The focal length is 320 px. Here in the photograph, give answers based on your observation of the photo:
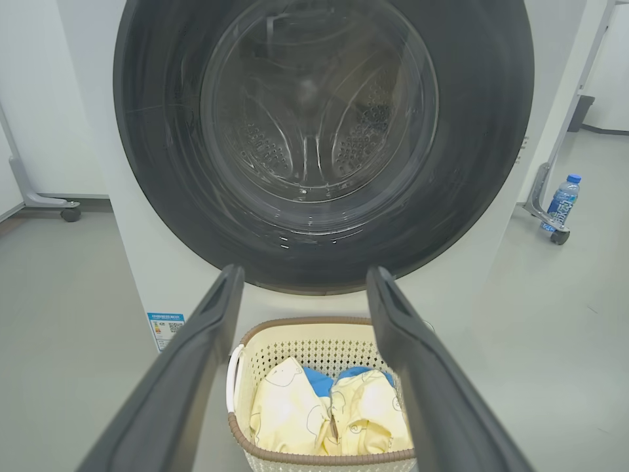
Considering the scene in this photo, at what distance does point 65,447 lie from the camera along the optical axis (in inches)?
19.23

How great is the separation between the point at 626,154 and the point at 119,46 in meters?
2.98

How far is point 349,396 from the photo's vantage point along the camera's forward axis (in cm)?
54.6

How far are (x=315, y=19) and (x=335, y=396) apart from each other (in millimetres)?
569

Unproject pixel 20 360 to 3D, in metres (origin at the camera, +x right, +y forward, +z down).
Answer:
(-0.595, 0.616, 0.253)

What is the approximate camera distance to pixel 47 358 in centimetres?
62.3

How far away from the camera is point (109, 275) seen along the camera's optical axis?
2.786 feet

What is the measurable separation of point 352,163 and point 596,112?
11.958ft

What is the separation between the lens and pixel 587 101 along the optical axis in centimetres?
280.3

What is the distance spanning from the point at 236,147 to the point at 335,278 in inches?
9.35

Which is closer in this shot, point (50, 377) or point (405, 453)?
point (405, 453)

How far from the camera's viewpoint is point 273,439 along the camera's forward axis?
0.47 metres

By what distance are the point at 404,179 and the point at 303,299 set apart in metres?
0.26

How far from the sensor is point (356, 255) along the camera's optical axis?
0.47 meters

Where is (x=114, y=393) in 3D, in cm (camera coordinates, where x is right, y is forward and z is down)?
(-36.3, 56.9, 28.7)

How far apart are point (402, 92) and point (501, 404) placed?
1.881 feet

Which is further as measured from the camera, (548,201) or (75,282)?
(548,201)

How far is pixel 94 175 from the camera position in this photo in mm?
1085

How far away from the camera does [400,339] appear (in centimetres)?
8.1

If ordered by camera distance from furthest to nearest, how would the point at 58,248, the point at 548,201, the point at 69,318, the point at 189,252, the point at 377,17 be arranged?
the point at 548,201
the point at 58,248
the point at 69,318
the point at 189,252
the point at 377,17

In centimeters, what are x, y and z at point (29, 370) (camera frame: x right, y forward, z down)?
(-55.7, 59.7, 26.3)

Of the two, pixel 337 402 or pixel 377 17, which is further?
pixel 337 402

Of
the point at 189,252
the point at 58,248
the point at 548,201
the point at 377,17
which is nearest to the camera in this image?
the point at 377,17
